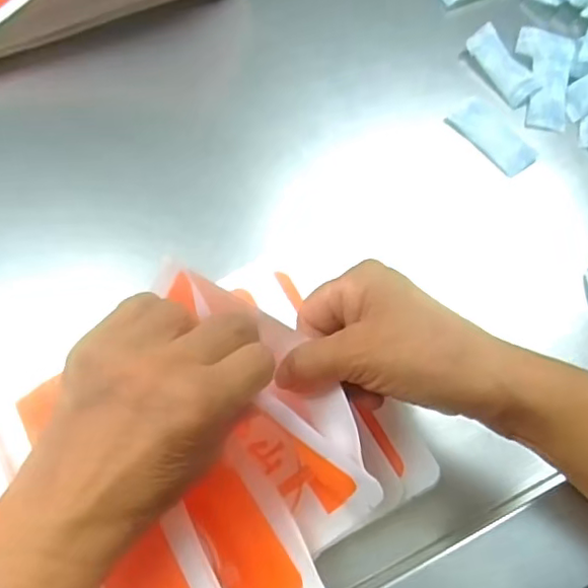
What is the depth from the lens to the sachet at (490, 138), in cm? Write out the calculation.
Edge pixels: (460, 107), (528, 167)
Real span parallel to the image plane ≈ 6.6 cm
Span in the image = √((528 - 460)² + (167 - 107)²) = 91 px
Focal length ≈ 620 px
Distance from the camera = focal length · real span / span in the image = 620 · 6.6 / 91 = 45.0 cm
